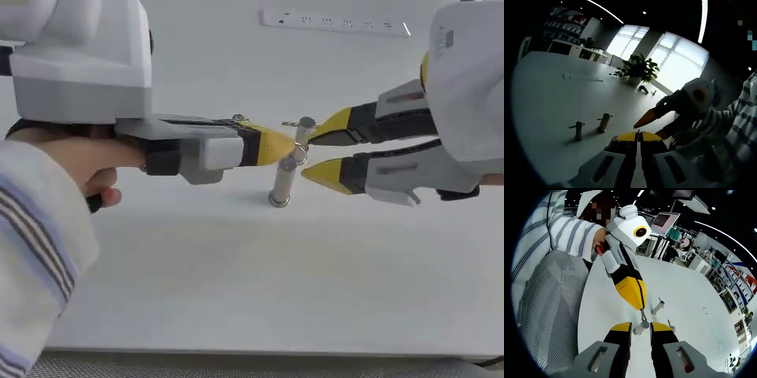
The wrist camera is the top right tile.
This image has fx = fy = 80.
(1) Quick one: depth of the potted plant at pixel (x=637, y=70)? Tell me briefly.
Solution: Maybe 0.82 meters.
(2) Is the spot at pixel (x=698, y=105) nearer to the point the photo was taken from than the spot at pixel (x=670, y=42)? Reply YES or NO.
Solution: YES
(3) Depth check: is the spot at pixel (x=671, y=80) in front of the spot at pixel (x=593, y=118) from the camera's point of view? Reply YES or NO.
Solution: NO
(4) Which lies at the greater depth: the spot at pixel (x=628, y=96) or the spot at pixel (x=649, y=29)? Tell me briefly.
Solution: That's the spot at pixel (x=649, y=29).
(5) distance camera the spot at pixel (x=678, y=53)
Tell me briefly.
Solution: Close to 2.16 meters.
